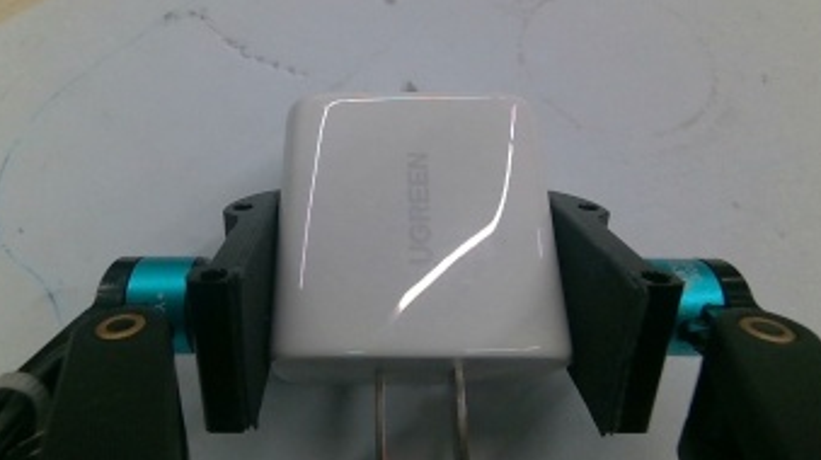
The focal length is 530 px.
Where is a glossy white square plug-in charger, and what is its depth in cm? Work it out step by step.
Position in the image: (422, 294)
Edges: (279, 238), (553, 238)
Apparent size = 553 - 279 = 274 px
Physical size ≈ 4.6 cm
Depth = focal length × physical size / apparent size = 530 × 4.6 / 274 = 8.9 cm
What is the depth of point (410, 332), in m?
0.084
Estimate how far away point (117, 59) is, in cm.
13.1
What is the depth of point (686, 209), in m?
0.112
